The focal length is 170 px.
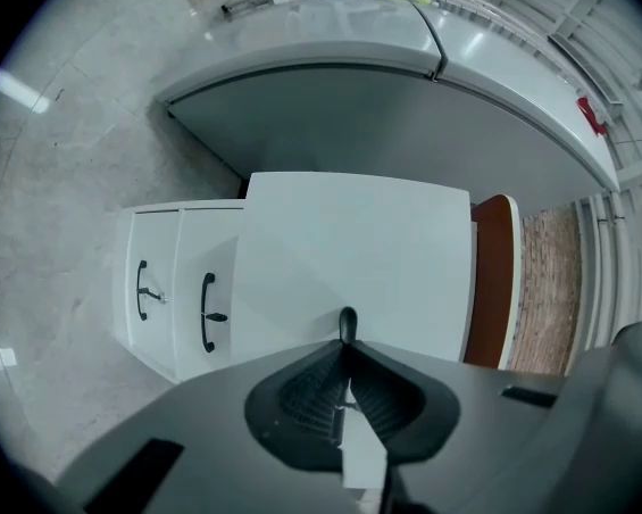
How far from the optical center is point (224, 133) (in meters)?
0.471

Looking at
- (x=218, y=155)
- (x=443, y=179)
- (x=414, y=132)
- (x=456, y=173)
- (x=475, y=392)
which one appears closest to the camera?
(x=475, y=392)

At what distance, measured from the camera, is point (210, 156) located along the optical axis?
1.901ft

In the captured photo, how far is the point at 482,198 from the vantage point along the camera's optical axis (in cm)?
53.7

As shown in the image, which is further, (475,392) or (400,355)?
(400,355)

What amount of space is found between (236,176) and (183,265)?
1.944ft

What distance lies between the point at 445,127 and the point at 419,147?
102 mm

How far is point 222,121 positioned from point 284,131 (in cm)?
19.9

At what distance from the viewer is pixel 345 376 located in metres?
0.100

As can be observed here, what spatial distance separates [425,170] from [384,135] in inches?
8.47

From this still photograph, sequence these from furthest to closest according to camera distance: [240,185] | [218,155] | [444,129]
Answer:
[240,185], [218,155], [444,129]

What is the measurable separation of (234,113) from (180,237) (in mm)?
368

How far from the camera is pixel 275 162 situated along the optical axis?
0.644 metres

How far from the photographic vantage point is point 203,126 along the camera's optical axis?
430 mm

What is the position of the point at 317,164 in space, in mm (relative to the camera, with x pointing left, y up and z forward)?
(18, 358, 619)

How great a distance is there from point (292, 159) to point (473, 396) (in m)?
0.735

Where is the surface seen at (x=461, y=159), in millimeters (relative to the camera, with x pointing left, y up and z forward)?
(-417, 298, 377)

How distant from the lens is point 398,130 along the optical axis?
0.357 metres

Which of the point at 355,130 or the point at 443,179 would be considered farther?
the point at 443,179

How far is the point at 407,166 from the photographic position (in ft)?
1.651

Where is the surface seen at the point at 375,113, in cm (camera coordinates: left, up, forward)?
(-12.0, 34.1, 32.2)

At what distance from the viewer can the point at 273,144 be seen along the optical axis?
53.1 cm

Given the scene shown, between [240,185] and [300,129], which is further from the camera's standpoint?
[240,185]
